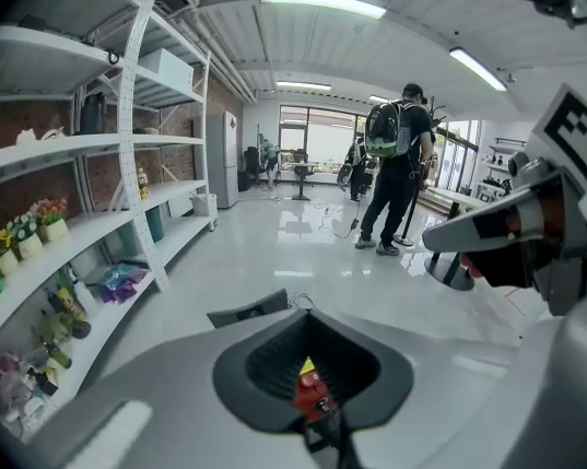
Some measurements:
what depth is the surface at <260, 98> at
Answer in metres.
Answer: Approximately 4.086 metres.
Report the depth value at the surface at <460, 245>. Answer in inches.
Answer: That's 3.9 inches.
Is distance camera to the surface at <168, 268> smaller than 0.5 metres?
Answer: no
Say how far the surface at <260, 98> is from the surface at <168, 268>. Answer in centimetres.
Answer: Straight line: 514.8 centimetres.
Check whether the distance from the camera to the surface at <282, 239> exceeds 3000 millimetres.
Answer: no
